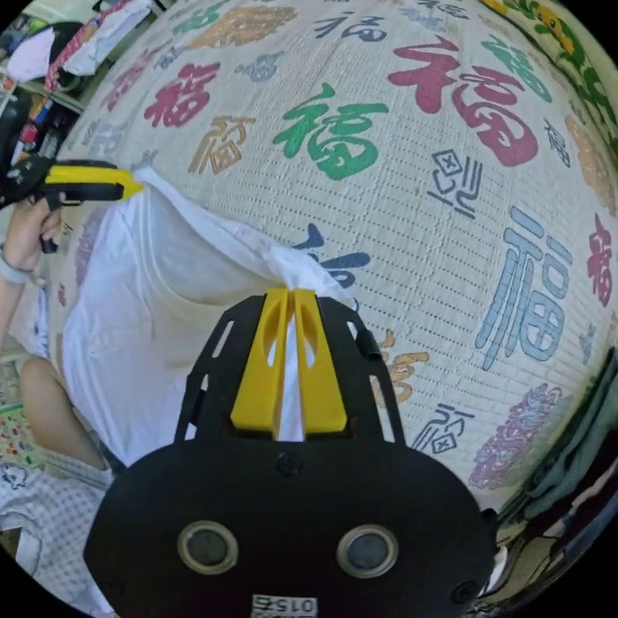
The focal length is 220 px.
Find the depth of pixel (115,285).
Approx. 10.1 inches.

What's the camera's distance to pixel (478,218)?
Approx. 6.9 inches.

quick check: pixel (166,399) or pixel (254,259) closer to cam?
Pixel (254,259).

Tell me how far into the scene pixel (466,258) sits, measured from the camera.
Approx. 7.2 inches.

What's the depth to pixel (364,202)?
Approx. 7.6 inches.

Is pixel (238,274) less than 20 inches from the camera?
Yes.

